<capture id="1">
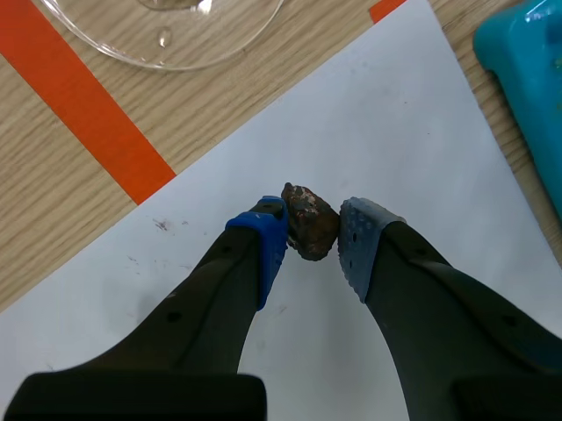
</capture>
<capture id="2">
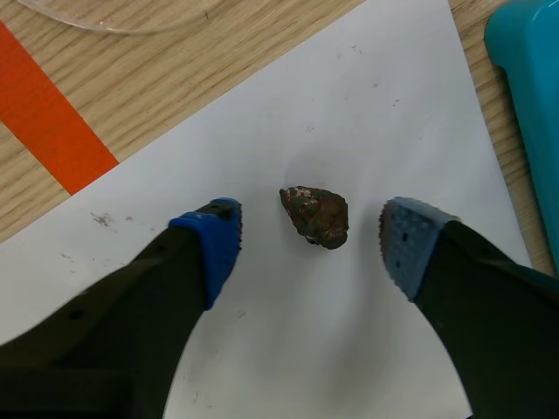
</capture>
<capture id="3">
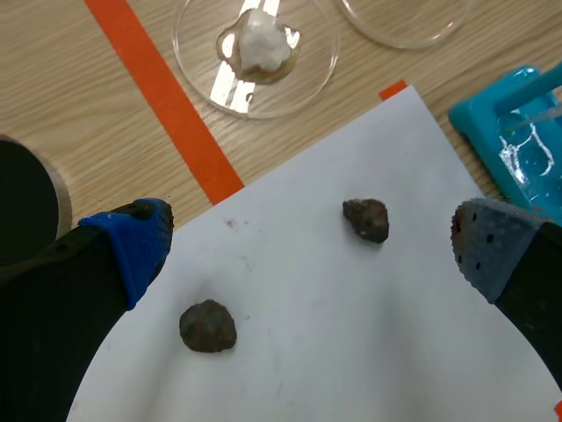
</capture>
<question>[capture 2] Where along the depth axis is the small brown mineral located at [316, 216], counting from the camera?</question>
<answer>The estimated depth of the small brown mineral located at [316, 216] from the camera is 0.113 meters.</answer>
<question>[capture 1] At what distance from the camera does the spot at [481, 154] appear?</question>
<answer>The distance from the camera to the spot at [481, 154] is 0.150 meters.</answer>
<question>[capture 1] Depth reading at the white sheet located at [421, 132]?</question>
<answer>Seen from the camera, the white sheet located at [421, 132] lies at a depth of 0.144 meters.</answer>
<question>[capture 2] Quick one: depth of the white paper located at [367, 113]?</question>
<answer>The camera sees the white paper located at [367, 113] at a depth of 0.119 meters.</answer>
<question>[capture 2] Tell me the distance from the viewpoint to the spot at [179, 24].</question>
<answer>The camera is separated from the spot at [179, 24] by 0.101 meters.</answer>
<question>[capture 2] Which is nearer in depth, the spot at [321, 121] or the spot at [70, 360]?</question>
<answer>Weighing the spot at [321, 121] against the spot at [70, 360] for camera distance, the nearer is the spot at [70, 360].</answer>
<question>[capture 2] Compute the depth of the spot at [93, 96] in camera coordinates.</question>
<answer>The distance between the lens and the spot at [93, 96] is 0.104 meters.</answer>
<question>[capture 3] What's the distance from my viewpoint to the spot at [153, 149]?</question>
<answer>Along the camera's viewing axis, the spot at [153, 149] is 0.184 meters out.</answer>
